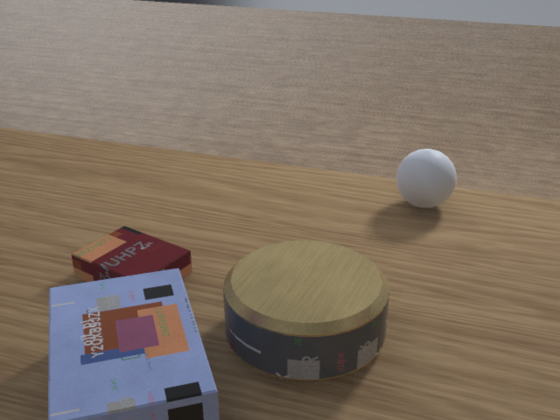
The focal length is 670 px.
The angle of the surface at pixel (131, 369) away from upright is 90°.
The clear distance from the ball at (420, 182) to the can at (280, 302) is 11.5 centimetres.
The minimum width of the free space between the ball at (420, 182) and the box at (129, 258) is 16.4 centimetres.
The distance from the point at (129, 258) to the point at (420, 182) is 20.6 centimetres.
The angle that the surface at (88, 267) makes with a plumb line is 1°.
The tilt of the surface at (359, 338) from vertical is 0°.
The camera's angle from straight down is 63°.
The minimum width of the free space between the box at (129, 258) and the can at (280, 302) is 4.7 centimetres.
